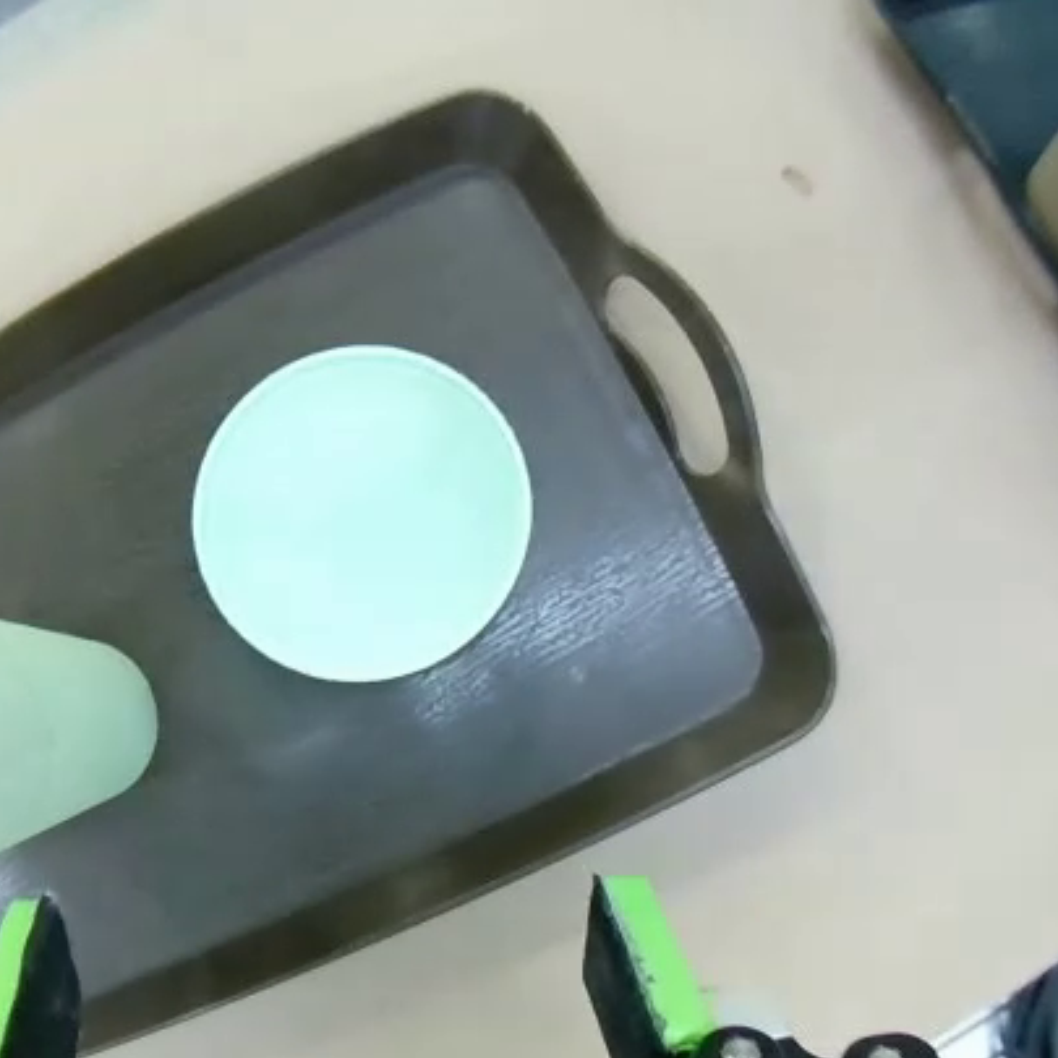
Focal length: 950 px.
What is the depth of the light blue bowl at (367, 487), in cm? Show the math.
Real span ≈ 13.1 cm
Edges: (363, 346), (363, 680)
Apparent span = 680 - 346 = 334 px
Distance = focal length · real span / apparent span = 950 · 13.1 / 334 = 37.3 cm
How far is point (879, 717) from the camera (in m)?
0.34
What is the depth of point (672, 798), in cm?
35.1
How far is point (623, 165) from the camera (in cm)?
38.4
